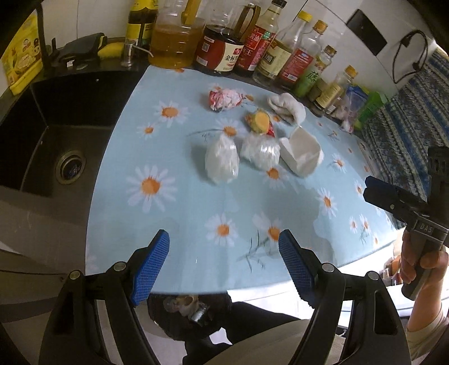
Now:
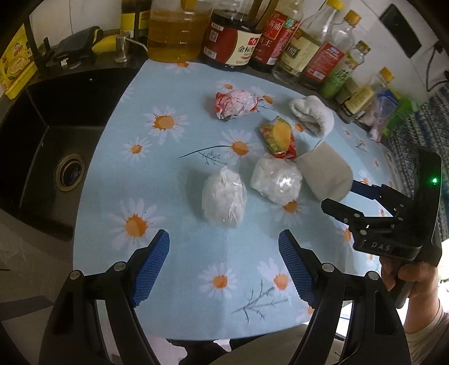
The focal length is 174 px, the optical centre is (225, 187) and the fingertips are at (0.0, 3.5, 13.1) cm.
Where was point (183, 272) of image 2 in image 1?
[191, 222]
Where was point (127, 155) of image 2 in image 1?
[141, 135]
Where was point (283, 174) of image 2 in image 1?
[265, 143]
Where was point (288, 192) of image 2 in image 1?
[270, 158]
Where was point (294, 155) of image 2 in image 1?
[273, 136]
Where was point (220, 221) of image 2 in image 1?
[220, 176]
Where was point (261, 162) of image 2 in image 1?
[248, 137]
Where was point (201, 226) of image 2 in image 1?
[204, 184]
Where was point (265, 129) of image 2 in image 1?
[248, 117]
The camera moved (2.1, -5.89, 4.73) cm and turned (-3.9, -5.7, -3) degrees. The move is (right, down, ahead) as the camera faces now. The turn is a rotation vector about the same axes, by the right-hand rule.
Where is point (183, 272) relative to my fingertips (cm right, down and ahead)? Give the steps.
Same point in image 1: (191, 222)
Lens distortion: too large to triangulate
Depth by eye ~ 15.4 cm
Right of the camera ~ -4.2 cm
Down from the camera ~ 8.4 cm
From the fingertips = (right, down, depth) - fingertips = (-4.2, 8.4, 15.4) - (0.0, 3.5, 13.1) = (-4.2, 4.9, 2.3) cm
Between the fingers? no
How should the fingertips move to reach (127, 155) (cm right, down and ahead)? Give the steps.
Same point in image 1: (141, 135)
Lens distortion: significant, but it mostly cancels in the depth
Corrected for the turn = (141, 135) rotated by (3.9, 5.7, 3) degrees = (163, 120)
Parallax in x = 163 - 127 = 36 px
Pixels from centre = 163 - 225 = -62 px
Depth = (focal length * move right - pixels from centre * move ahead) / parallax = (174 * 2.1 - (-62) * 4.73) / 36 = (365.4 - (-293.26)) / 36 = 658.66 / 36 = 18.3 cm
Right of the camera ~ -11.8 cm
Down from the camera ~ -3.8 cm
From the fingertips = (right, down, depth) - fingertips = (-11.8, -3.8, 18.3) - (0.0, 3.5, 13.1) = (-11.8, -7.3, 5.2) cm
Between the fingers? no
